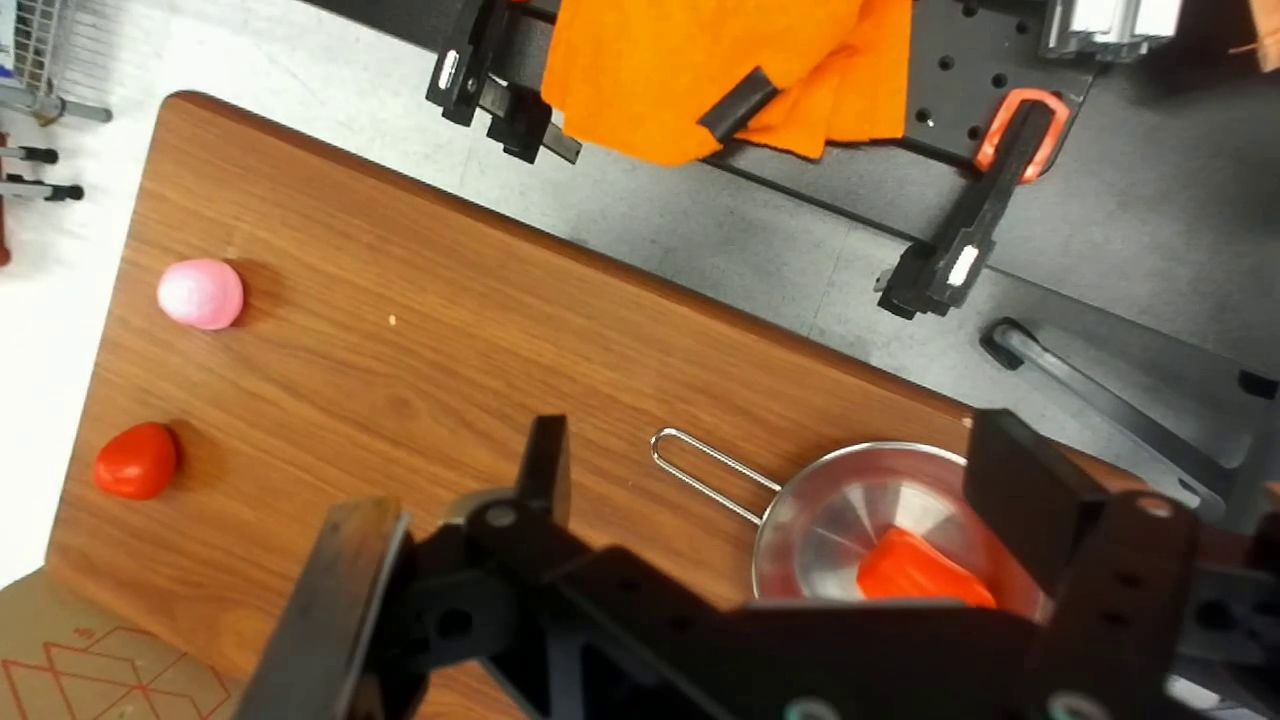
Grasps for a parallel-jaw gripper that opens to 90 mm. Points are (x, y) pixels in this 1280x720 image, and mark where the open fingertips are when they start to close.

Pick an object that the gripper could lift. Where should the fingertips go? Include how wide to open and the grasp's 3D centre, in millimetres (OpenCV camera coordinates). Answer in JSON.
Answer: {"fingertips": [[184, 258], [254, 320]], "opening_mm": 60, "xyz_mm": [-253, -43, 443]}

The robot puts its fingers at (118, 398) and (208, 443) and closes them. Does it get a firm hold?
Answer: No

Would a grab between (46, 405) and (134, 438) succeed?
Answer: No

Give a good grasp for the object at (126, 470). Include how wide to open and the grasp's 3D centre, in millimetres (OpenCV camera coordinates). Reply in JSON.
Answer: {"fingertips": [[140, 407], [172, 507]], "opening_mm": 67, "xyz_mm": [-305, 62, 465]}

